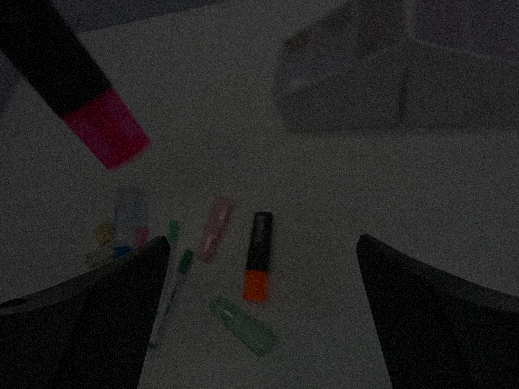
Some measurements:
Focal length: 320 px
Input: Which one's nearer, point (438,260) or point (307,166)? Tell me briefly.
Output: Point (438,260) is nearer the lens.
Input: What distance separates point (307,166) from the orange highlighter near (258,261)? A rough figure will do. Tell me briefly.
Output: It comes to 0.14 m.
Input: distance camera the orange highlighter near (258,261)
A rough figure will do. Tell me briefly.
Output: Approximately 0.36 m.
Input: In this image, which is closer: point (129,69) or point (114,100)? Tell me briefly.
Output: Point (114,100) is nearer the lens.
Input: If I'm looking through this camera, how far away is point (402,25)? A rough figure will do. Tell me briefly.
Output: 0.28 m.
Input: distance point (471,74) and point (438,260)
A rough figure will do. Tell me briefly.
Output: approx 0.18 m
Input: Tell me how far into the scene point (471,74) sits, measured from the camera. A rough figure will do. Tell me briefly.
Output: That's 0.29 m.
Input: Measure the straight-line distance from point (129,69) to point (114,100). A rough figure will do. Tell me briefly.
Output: roughly 0.54 m
